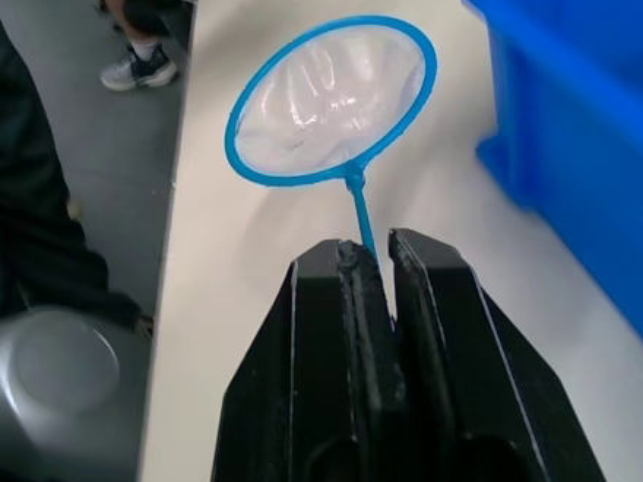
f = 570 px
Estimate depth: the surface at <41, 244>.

0.895 metres

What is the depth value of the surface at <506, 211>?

0.223 metres

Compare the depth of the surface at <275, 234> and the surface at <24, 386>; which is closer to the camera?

the surface at <275, 234>

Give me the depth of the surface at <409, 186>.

0.245 metres

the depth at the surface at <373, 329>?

0.069 metres

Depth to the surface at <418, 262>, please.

0.077 metres

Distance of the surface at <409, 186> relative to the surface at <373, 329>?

0.182 metres

